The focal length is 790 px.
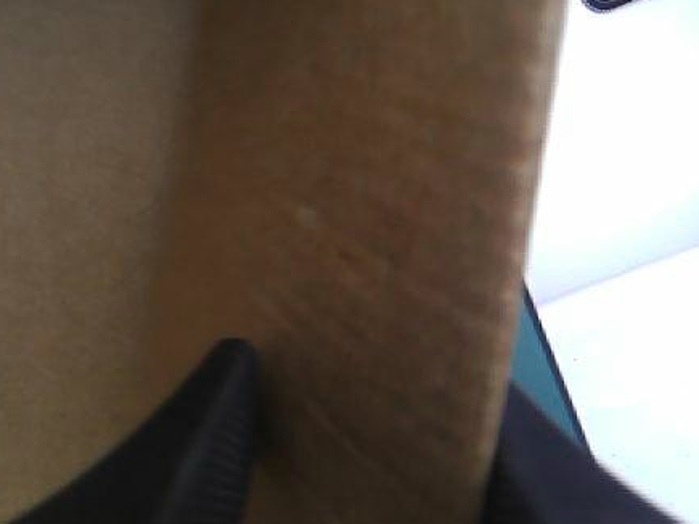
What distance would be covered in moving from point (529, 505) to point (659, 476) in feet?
1.047

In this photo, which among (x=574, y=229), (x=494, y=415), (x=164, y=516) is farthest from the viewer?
(x=574, y=229)

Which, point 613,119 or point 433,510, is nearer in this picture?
point 433,510

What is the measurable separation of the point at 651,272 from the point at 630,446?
80 mm

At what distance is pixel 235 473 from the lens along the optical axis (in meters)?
0.105

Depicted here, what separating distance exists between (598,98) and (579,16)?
46 mm

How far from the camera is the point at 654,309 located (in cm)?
37.6

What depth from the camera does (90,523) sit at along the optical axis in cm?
7.4

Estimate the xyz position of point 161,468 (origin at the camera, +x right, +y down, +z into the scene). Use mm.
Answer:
(-19, 21, 85)

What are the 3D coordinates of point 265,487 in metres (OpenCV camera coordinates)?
(-0.013, 0.036, 0.130)

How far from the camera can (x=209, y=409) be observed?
0.318 feet

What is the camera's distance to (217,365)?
0.109m

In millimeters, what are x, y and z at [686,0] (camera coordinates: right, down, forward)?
(179, -138, 415)

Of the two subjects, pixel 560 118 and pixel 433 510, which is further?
pixel 560 118

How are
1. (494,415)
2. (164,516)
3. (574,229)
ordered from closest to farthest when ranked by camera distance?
1. (164,516)
2. (494,415)
3. (574,229)

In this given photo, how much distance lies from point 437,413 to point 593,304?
0.949 ft

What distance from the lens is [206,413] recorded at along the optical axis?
9.6 cm

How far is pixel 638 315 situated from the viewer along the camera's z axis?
0.374 m

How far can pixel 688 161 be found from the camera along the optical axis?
40.6cm

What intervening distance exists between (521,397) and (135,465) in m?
0.047

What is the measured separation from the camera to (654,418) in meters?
0.369

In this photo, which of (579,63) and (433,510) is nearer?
(433,510)
